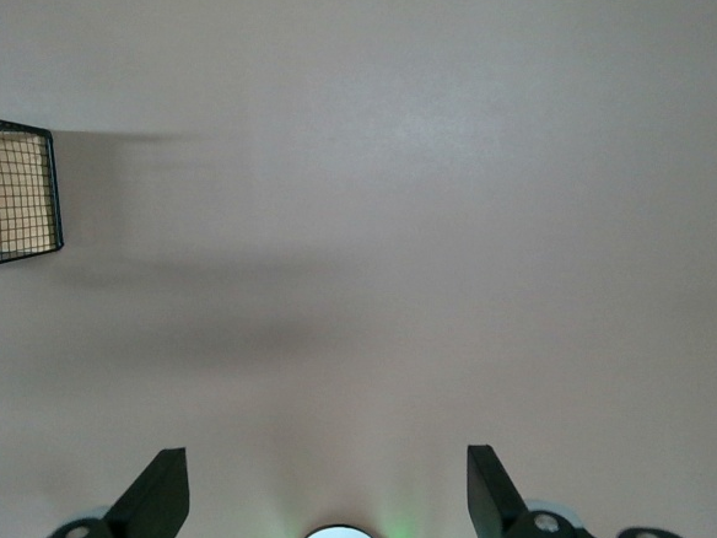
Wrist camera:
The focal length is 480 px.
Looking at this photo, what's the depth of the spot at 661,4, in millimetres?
About 606 mm.
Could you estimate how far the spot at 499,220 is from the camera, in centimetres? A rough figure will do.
About 66 cm.
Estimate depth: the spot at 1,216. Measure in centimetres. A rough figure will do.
About 57 cm.
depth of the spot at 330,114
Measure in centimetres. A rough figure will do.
About 63 cm.
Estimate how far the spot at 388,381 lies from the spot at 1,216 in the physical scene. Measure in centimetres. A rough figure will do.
About 54 cm.
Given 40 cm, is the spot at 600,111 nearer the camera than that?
No.
